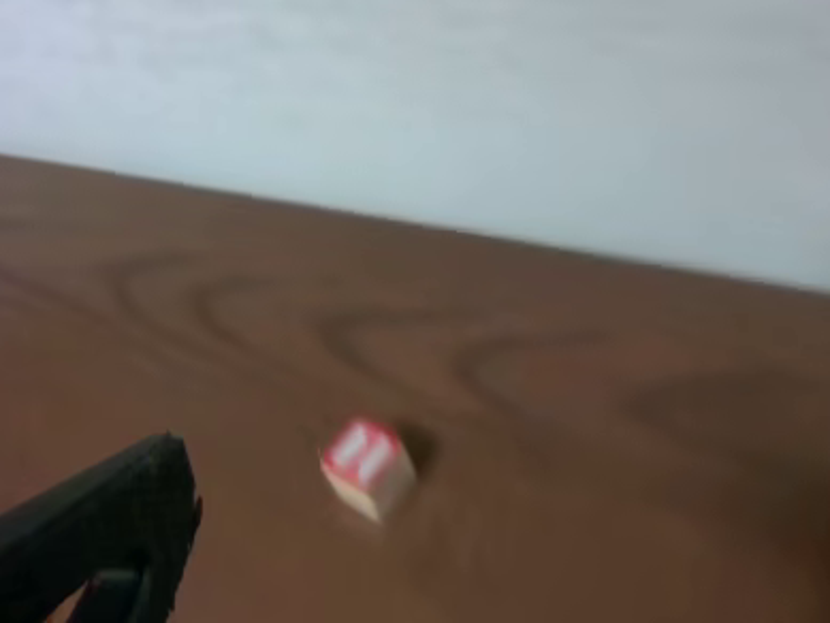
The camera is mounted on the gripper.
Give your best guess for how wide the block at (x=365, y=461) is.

I'd estimate 0.044 m.

